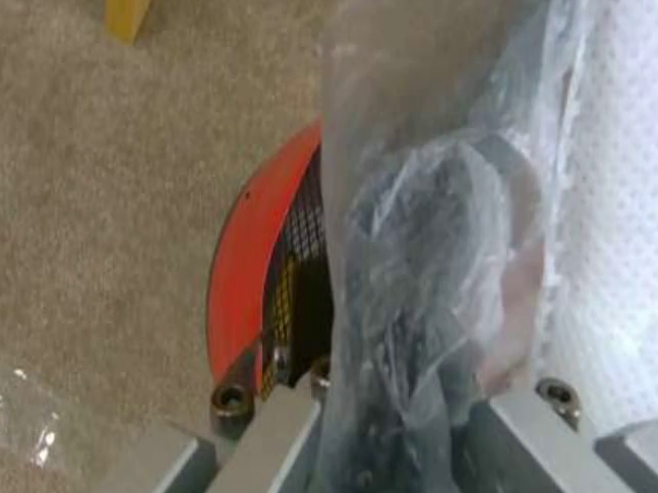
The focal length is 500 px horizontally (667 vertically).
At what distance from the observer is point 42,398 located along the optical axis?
0.333m

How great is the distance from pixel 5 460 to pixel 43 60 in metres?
0.230

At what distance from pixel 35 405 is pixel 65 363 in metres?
0.028

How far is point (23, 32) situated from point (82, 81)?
2.08 inches

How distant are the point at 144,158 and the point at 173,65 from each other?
2.86 inches

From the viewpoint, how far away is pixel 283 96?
471 mm

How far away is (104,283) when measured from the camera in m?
0.368

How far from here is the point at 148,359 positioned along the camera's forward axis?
1.206ft

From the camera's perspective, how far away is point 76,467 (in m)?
0.332

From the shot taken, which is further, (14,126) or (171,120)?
(171,120)

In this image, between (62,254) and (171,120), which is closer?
(62,254)

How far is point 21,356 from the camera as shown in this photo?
13.16 inches

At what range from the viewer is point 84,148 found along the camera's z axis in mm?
385

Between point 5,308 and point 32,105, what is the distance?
0.399ft

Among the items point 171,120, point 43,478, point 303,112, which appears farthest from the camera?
point 303,112

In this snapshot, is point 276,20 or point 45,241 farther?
point 276,20

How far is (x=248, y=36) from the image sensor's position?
0.470 meters

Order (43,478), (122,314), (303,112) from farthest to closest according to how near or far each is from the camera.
(303,112)
(122,314)
(43,478)

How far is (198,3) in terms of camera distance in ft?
1.497

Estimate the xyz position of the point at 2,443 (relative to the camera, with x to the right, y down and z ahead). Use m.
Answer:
(-0.216, 0.098, 0.317)

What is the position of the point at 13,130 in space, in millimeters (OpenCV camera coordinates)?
(-240, -66, 367)

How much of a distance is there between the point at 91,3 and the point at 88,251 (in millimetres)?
167

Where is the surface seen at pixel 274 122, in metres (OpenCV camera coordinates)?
(-0.052, -0.086, 0.461)
